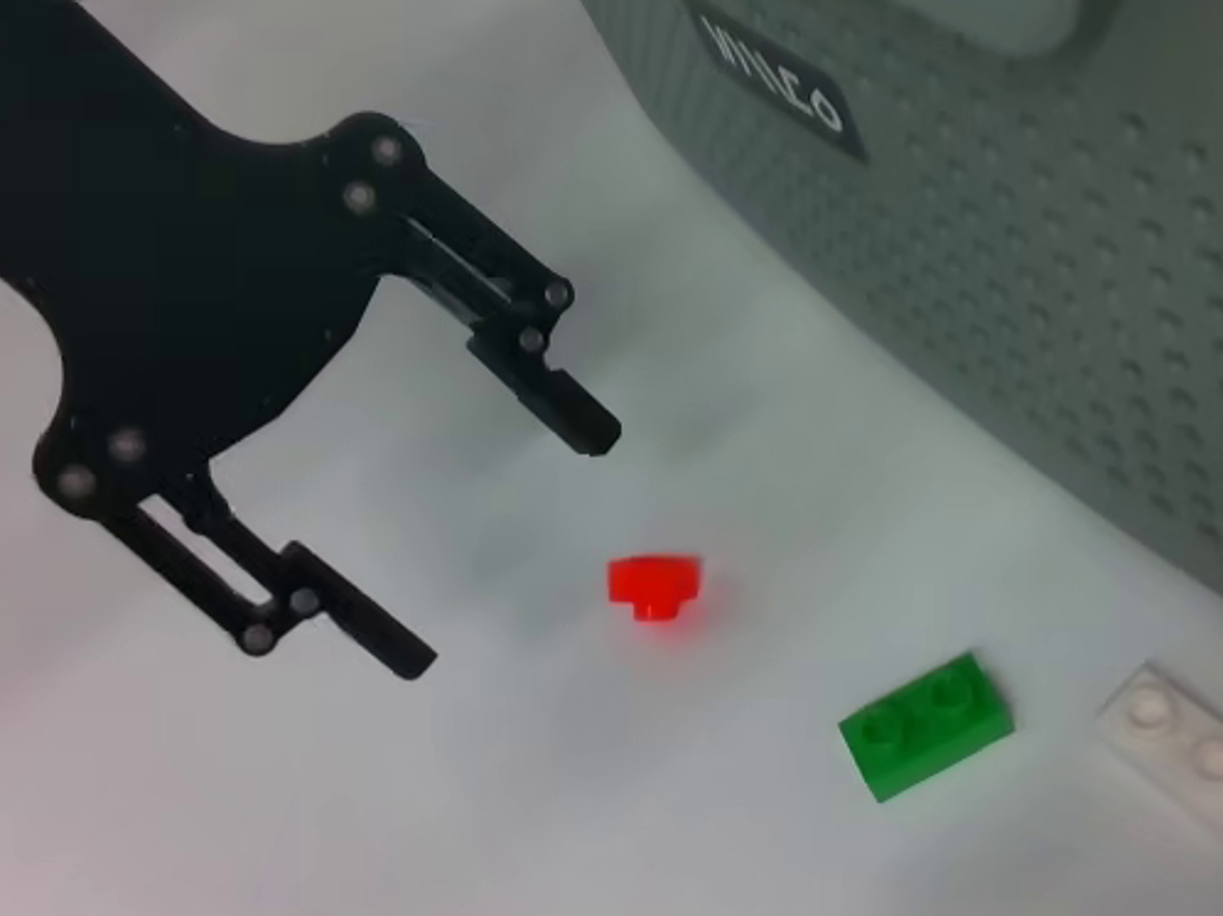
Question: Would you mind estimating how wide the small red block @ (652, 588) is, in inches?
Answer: 0.6 inches

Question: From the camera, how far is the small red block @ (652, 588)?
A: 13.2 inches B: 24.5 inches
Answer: A

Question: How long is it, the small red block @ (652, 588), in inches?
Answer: 0.9 inches

